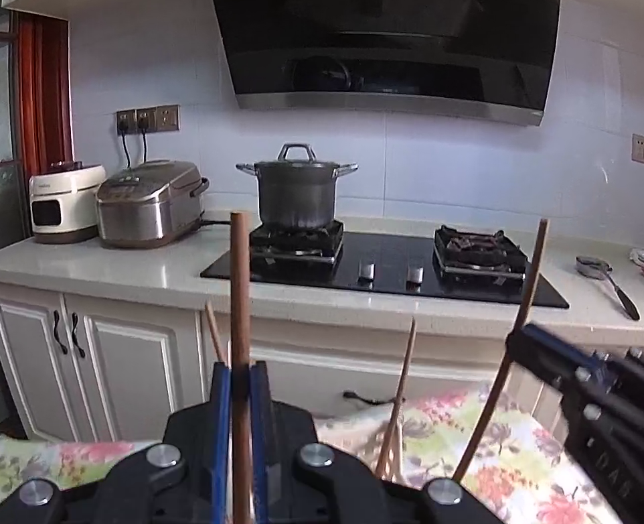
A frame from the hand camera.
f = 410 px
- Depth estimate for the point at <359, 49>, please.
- 99.2 centimeters
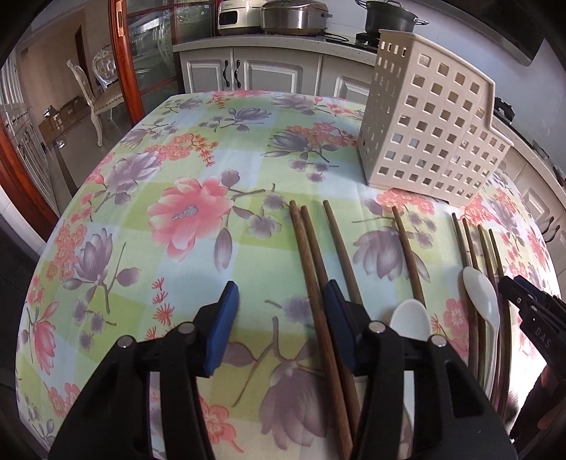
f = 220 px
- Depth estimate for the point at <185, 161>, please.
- 21.1 centimeters
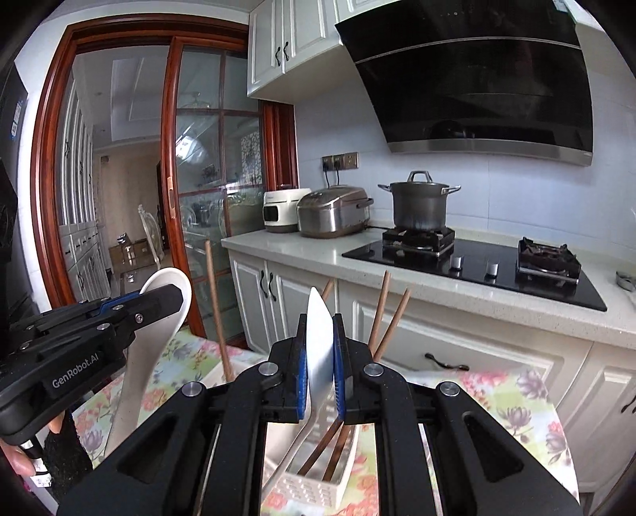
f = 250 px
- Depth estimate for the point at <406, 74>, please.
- 66.7 centimeters
